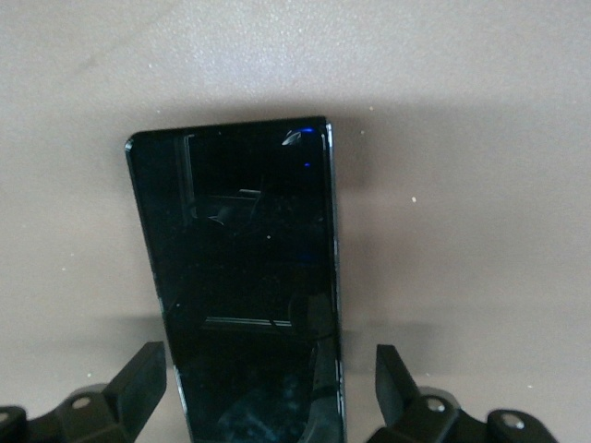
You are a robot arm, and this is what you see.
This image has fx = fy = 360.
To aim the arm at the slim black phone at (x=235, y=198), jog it 0.012m left and 0.072m up.
